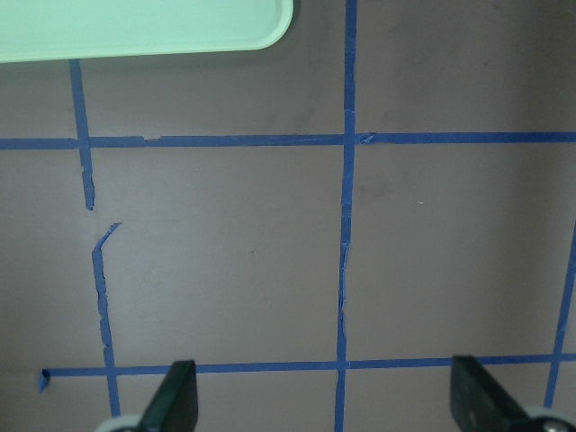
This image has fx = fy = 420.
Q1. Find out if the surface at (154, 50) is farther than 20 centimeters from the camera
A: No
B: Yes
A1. B

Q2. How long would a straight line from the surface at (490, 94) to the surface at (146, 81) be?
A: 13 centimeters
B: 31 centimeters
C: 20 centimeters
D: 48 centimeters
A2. B

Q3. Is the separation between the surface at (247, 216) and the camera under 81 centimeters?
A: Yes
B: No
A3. A

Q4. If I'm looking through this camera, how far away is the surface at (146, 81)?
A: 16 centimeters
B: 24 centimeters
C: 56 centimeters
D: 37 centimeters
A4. D

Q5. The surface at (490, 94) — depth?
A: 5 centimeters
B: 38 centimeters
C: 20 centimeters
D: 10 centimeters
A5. B

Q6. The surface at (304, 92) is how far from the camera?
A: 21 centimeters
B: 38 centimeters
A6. B

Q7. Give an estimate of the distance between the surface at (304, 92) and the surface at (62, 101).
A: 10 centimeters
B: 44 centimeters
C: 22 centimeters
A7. C

